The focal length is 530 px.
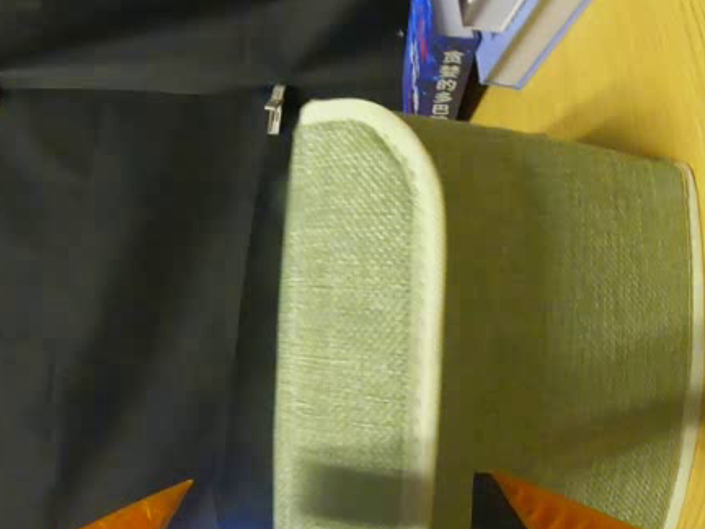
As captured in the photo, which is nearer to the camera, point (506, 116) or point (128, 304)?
point (506, 116)

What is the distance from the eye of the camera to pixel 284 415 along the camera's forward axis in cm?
17.5

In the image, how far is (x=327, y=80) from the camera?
1.020 meters

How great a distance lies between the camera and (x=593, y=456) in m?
0.189

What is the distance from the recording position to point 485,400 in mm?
182

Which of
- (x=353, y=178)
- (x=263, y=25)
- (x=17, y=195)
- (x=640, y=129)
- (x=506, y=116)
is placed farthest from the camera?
(x=17, y=195)

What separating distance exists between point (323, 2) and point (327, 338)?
0.856 m

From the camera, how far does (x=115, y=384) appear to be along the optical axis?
97.9 centimetres

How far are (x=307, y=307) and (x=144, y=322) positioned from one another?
92.1 cm

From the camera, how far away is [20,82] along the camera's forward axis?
3.338 feet

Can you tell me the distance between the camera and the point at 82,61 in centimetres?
98.2

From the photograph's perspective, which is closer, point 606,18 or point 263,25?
point 606,18

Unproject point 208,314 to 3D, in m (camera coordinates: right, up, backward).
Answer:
(-0.281, -0.111, -1.014)

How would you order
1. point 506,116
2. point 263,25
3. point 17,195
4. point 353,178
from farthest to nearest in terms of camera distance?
point 17,195 > point 263,25 > point 506,116 > point 353,178

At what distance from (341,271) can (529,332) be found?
0.244 ft

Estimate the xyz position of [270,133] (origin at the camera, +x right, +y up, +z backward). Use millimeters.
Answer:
(-169, 311, -1066)

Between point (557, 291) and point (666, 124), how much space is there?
0.130m

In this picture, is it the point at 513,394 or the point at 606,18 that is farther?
the point at 606,18

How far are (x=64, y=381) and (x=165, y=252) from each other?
0.380 metres

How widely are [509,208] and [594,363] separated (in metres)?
0.078

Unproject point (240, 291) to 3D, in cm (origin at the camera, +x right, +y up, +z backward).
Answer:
(-21.7, -6.0, -102.5)

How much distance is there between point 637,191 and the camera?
20.6 cm

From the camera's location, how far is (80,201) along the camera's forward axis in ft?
3.343
